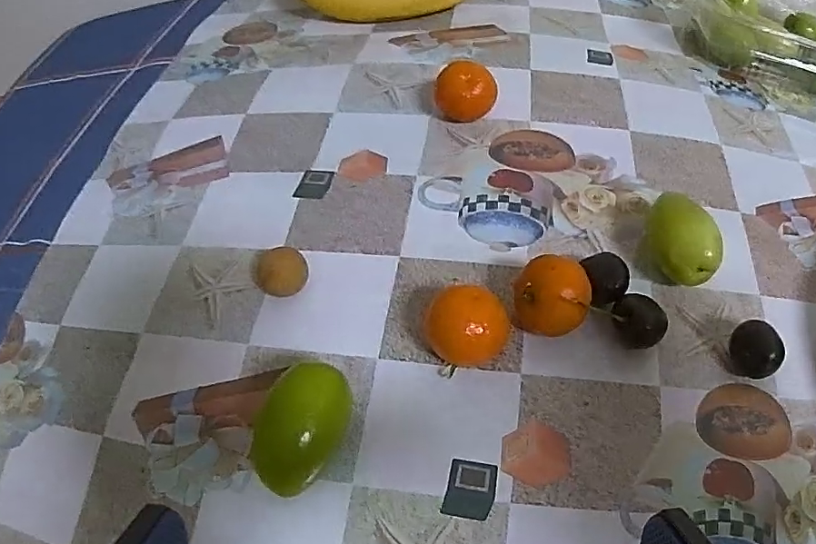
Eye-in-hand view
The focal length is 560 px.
**How wide do my fingers need to spread to hold the smooth green oblong fruit @ (300, 422)? Report lengths in metres.**
Approximately 0.034 m.

**How far does the green mango @ (683, 238) lie from the point of view of this shot? Report lengths in metres.**
Approximately 0.245 m.

